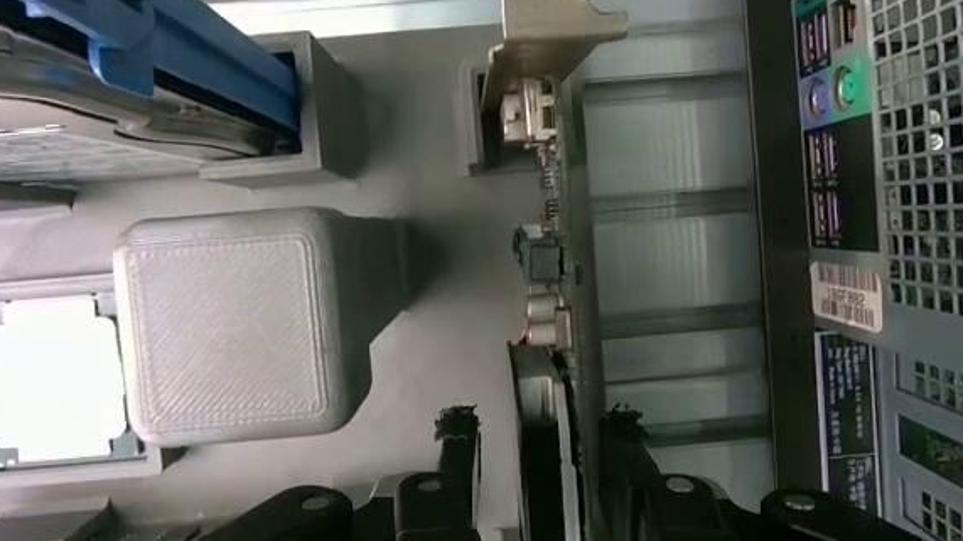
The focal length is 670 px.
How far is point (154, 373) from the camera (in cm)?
8.0
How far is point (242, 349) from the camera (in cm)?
8.0
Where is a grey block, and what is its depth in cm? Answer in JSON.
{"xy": [243, 326], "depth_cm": 8.0}
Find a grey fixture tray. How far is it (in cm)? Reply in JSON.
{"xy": [420, 167], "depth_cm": 22.0}
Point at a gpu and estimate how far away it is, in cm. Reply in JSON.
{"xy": [552, 334], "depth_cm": 15.3}
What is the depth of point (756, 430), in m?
0.229
